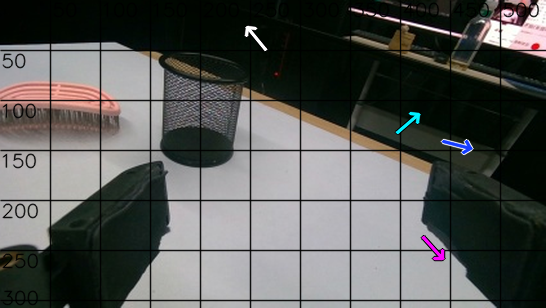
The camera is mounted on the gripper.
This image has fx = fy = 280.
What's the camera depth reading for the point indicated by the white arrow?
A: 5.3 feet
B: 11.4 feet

A: 5.3 feet

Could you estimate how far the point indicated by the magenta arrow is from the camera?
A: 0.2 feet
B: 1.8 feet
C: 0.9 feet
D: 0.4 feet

C: 0.9 feet

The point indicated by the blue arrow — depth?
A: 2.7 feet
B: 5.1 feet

B: 5.1 feet

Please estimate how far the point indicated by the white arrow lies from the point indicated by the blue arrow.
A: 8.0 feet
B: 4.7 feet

B: 4.7 feet

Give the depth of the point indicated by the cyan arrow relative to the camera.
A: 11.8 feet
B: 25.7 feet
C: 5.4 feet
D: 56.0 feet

C: 5.4 feet

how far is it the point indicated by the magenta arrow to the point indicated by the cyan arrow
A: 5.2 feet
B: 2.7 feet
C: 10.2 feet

A: 5.2 feet

